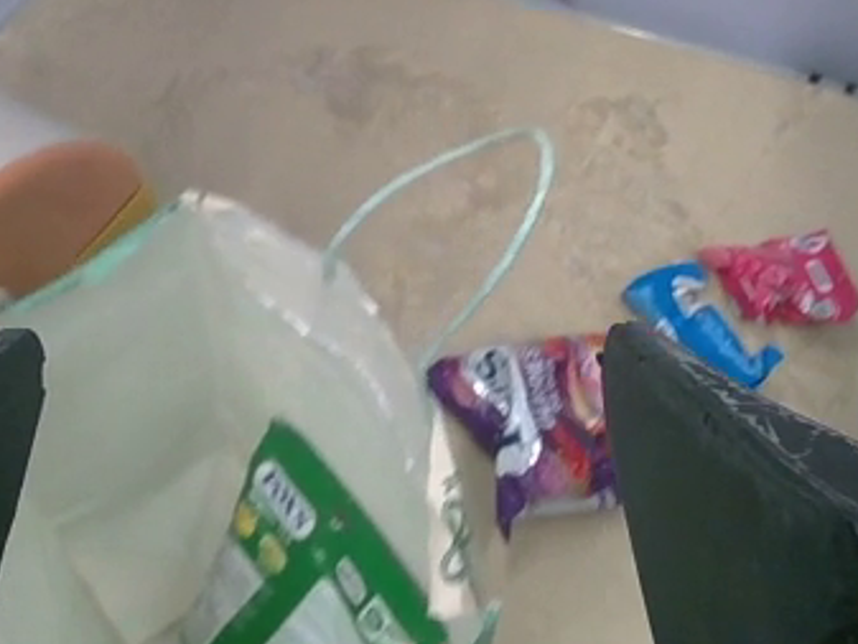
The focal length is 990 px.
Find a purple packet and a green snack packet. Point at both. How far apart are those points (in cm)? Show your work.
Purple packet: pixel (528, 403), depth: about 57.1 cm
Green snack packet: pixel (306, 624), depth: about 46.6 cm
Offset across the image: about 14.6 cm
Depth offset = 57.1 - 46.6 = 10.5 cm
Straight-line distance = sqrt(offset across the image^2 + depth offset^2) = sqrt(14.6^2 + 10.5^2) = 18.0 cm
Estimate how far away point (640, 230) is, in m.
0.715
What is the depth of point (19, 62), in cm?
79.4
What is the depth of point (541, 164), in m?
0.748
